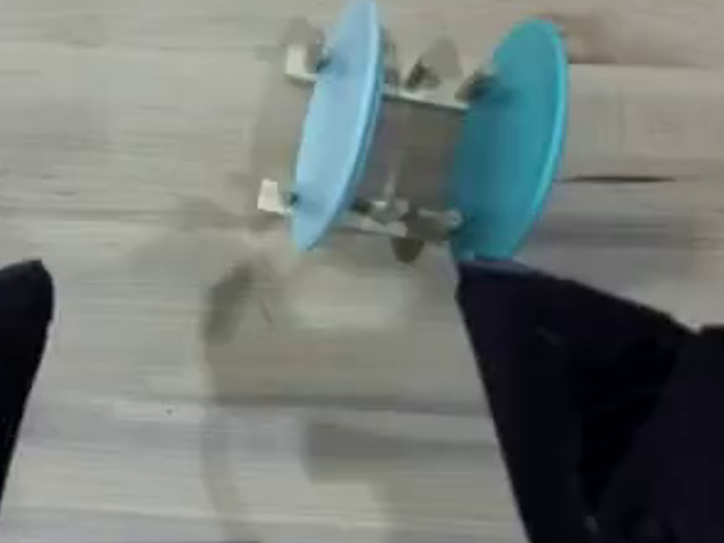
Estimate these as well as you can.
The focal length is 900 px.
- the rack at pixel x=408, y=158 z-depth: 46.1 cm
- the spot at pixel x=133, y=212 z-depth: 44.9 cm
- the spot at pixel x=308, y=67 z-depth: 44.1 cm
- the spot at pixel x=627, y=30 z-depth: 47.2 cm
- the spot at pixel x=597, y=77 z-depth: 47.0 cm
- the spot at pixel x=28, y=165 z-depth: 44.5 cm
